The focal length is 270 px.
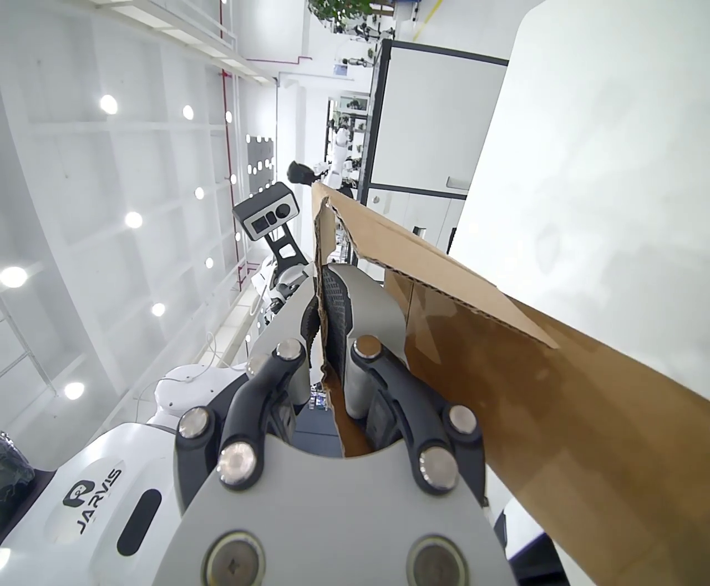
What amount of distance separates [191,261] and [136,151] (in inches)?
75.19

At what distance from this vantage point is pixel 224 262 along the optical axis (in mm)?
6016

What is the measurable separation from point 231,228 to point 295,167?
4.75m

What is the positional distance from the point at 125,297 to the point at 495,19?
504.0 cm

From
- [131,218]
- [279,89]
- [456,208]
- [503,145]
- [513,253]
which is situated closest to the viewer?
[513,253]

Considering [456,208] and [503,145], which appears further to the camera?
[456,208]

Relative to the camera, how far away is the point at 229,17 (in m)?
4.52

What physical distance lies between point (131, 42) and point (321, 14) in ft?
9.02

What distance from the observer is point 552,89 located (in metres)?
0.35

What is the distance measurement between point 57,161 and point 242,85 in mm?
4411

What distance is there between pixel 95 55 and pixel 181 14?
1329 mm

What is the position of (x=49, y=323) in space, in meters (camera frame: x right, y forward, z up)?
(-3.255, 2.748, -0.438)

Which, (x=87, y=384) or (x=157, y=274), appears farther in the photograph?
(x=157, y=274)

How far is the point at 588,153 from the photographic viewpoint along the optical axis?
0.29 meters

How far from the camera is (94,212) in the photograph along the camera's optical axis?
10.653 feet

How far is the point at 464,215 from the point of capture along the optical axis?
0.59m

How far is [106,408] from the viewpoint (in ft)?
11.16

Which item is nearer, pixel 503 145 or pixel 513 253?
pixel 513 253

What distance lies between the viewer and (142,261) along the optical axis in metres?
3.93

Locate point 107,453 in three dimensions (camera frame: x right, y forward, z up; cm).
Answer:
(-30.9, 32.8, -22.1)

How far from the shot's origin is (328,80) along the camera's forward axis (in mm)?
5320

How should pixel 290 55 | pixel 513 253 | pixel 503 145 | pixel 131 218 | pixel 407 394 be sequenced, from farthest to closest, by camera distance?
pixel 290 55, pixel 131 218, pixel 503 145, pixel 513 253, pixel 407 394

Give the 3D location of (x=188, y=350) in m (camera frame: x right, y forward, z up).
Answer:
(-2.887, 4.881, -1.230)
